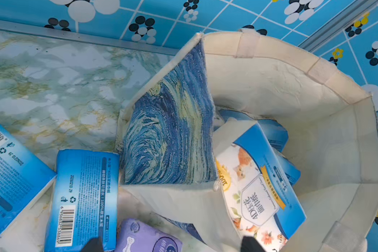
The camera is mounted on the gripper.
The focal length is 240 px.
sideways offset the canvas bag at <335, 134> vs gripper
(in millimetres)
right by 279
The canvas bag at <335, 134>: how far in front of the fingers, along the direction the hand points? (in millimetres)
282
